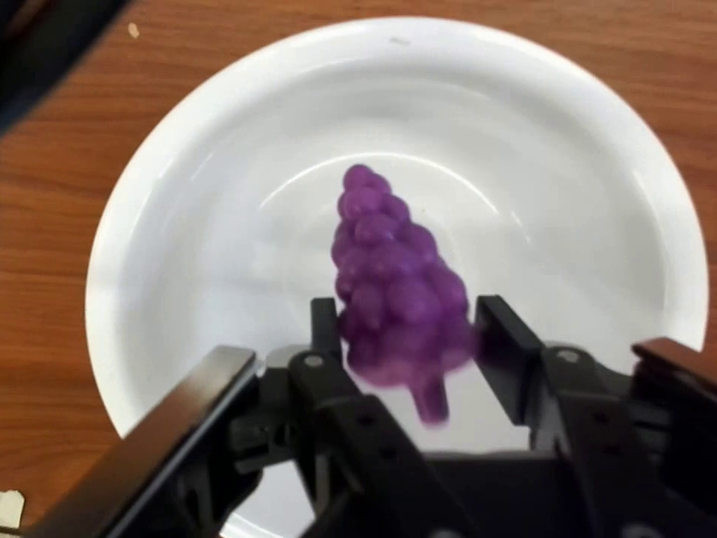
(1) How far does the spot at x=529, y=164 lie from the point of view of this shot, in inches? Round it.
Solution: 8 in
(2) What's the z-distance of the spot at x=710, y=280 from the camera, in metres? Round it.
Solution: 0.27 m
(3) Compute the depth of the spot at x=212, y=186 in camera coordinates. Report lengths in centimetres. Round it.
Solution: 21 cm
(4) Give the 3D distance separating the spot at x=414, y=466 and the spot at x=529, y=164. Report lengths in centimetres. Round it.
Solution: 14 cm
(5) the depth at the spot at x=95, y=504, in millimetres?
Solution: 80 mm
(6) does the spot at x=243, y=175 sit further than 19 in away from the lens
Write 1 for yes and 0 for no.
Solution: 0
